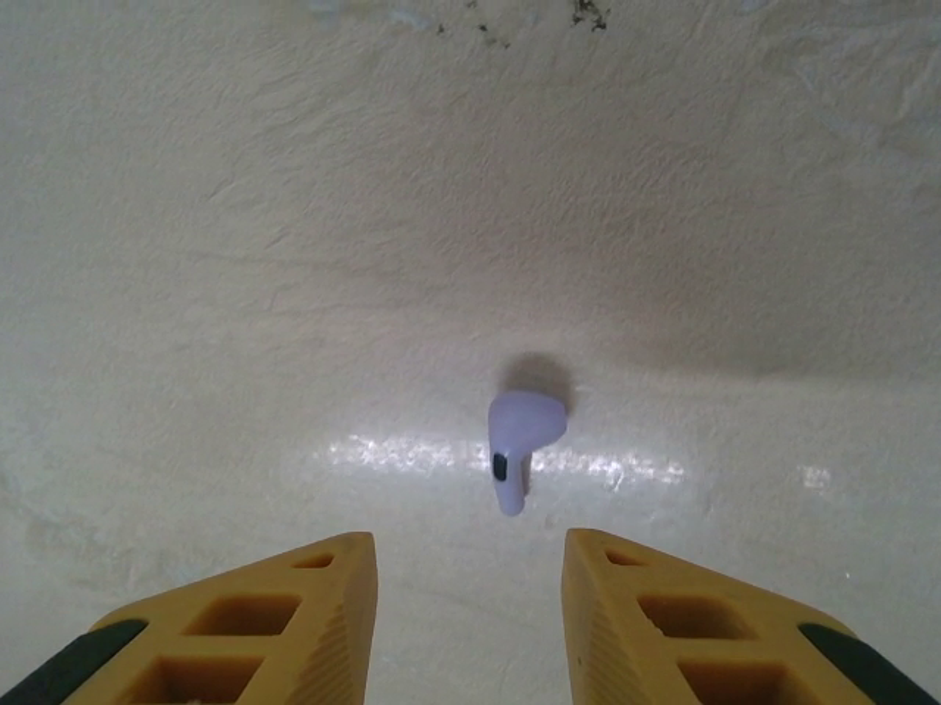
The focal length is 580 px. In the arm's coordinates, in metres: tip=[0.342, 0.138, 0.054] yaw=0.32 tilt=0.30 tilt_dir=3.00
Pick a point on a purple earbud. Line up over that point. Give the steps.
Purple earbud: at (527, 422)
Spot straight below the gripper: (514, 478)
Offset right in the image: about 0.002 m
Offset up in the image: about 0.013 m
Image right, in the arm's axes = (cos(yaw), sin(yaw)) = (cos(0.32), sin(0.32)) = (0.949, 0.315)
Image up, in the arm's axes = (-sin(yaw), cos(yaw)) = (-0.315, 0.949)
Move = offset right * image right + offset up * image up = 0.002 * (0.949, 0.315) + 0.013 * (-0.315, 0.949) = (-0.002, 0.013) m
New position = tip + move = (0.342, 0.138) + (-0.002, 0.013) = (0.340, 0.151) m
Distance to move = sqrt((-0.002)^2 + 0.013^2) = 0.013 m
Lined up already (within 0.02 m)? 0.013 < 0.02, so yes
